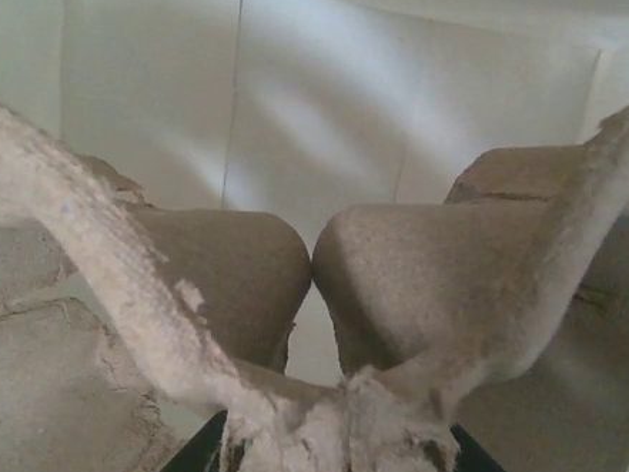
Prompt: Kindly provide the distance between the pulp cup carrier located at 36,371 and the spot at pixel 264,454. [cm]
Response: About 8.2 centimetres

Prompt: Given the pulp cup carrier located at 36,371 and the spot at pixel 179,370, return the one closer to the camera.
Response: The spot at pixel 179,370

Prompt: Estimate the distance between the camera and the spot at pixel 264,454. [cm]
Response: About 6.8 centimetres

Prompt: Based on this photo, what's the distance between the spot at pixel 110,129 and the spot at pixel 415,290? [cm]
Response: About 20.1 centimetres

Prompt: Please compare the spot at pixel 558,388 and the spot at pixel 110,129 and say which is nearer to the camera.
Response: The spot at pixel 558,388

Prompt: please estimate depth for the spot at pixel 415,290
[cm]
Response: About 8.6 centimetres

